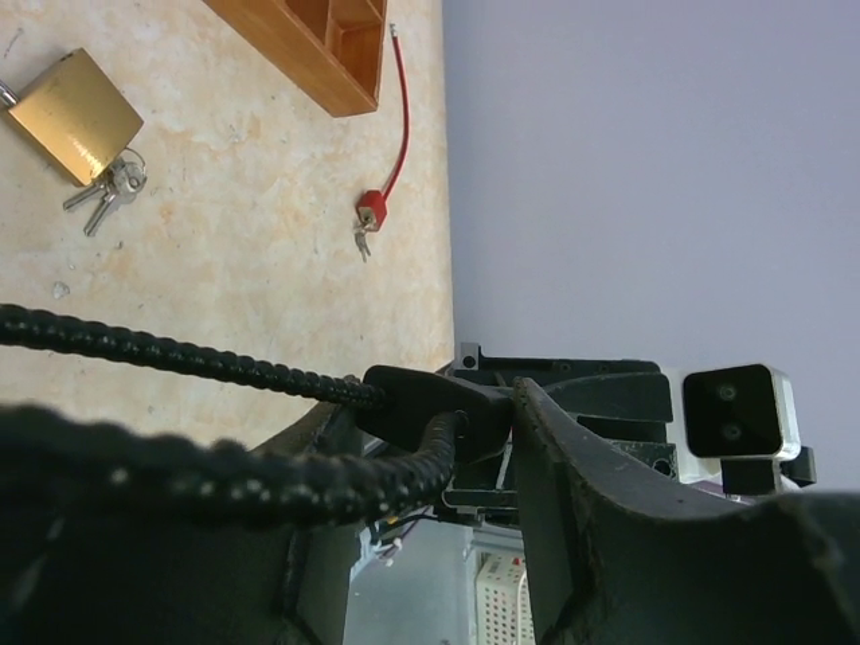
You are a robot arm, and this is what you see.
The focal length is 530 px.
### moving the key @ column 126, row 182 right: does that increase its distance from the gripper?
no

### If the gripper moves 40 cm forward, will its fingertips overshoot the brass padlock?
yes

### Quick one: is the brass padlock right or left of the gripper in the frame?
left

